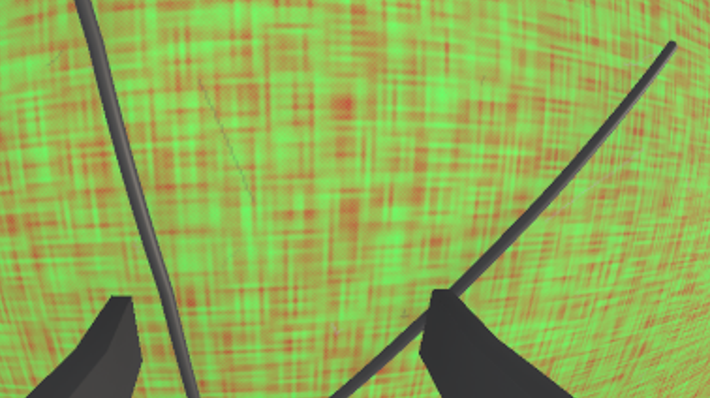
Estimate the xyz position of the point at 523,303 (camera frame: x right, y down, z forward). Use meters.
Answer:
(0.051, 0.029, 0.124)

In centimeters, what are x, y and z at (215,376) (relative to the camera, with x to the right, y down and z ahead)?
(-3.5, 4.6, 10.5)

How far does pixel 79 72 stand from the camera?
79 mm

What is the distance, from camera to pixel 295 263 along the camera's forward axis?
10.2cm

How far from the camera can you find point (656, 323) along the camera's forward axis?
0.15m

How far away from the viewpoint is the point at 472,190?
109 mm

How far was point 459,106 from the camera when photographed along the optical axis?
10.3 cm

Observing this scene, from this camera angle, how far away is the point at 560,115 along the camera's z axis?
111mm

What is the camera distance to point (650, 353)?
153 millimetres

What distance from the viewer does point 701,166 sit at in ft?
0.44

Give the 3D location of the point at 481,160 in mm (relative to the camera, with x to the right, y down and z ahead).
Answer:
(32, -10, 108)

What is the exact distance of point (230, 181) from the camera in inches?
3.68
